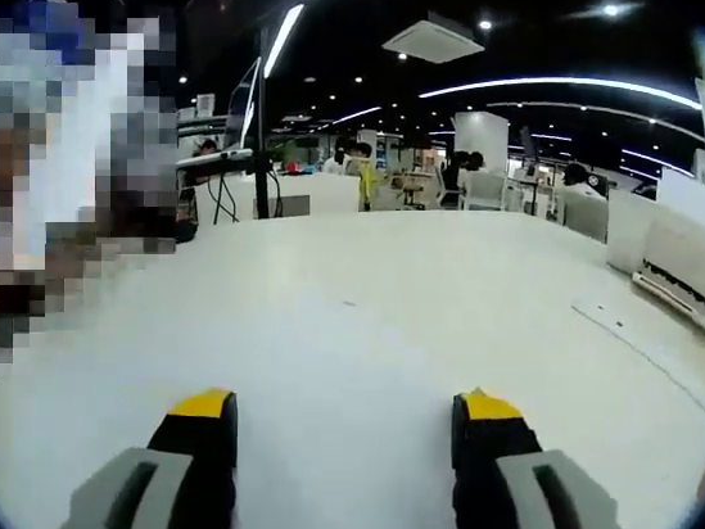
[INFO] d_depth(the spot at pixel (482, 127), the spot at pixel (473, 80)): 178 centimeters.
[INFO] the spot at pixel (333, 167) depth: 267 centimeters.
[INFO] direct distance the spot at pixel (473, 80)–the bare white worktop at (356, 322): 507 centimeters.
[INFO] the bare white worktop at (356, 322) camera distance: 19 centimeters.
